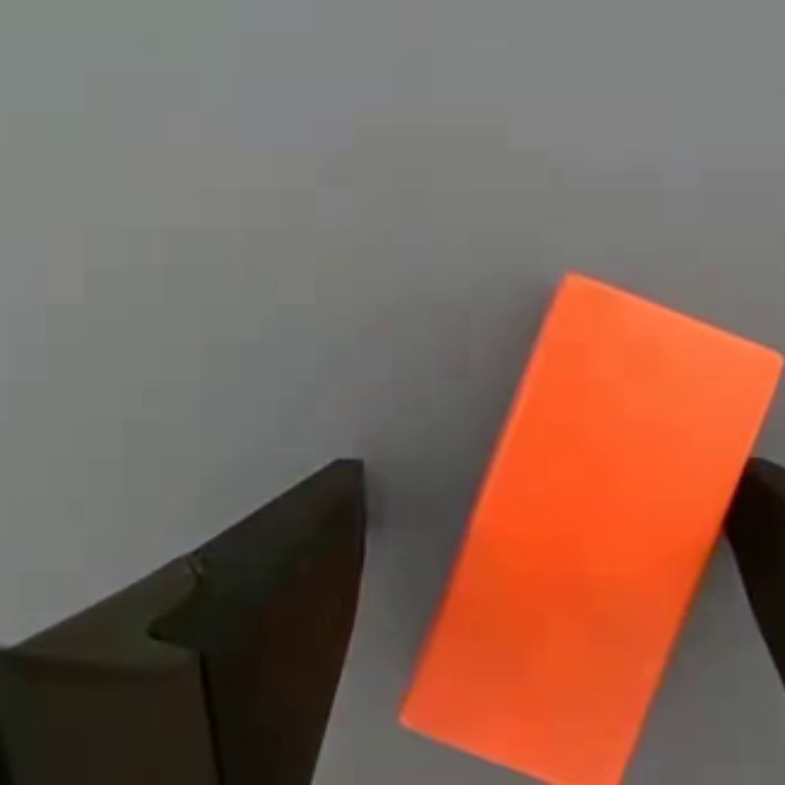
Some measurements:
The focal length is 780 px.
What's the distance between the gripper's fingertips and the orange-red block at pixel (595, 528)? 2.0 centimeters
